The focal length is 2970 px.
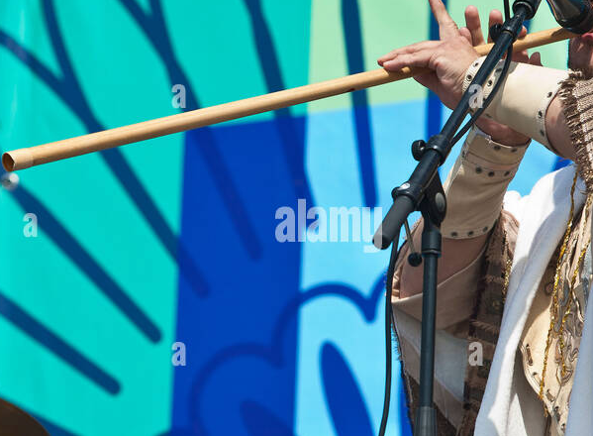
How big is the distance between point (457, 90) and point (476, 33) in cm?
36

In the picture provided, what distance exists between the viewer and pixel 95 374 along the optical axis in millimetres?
7621

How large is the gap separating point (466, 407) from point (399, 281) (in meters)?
0.25

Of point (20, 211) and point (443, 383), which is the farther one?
point (20, 211)

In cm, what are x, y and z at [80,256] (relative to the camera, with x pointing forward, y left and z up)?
(778, 56, -10)

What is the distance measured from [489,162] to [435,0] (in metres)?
0.33

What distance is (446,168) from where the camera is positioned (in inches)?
270

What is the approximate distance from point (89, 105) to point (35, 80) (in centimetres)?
17

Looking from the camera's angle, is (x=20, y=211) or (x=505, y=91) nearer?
(x=505, y=91)

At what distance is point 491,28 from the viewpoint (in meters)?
4.70

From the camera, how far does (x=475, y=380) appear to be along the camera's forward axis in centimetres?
516

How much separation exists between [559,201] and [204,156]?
2721mm

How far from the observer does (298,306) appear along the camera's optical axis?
24.1 feet

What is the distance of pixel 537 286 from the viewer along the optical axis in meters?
4.87

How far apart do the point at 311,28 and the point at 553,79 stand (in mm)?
3241

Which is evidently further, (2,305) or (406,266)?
(2,305)

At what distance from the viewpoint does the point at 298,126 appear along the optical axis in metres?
7.64

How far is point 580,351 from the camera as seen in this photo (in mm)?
4415

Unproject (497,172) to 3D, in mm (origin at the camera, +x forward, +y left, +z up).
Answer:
(4827, -327, 73)

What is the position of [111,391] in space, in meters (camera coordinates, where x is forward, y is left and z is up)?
(7.58, 0.47, -0.44)

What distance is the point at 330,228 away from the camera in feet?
24.4
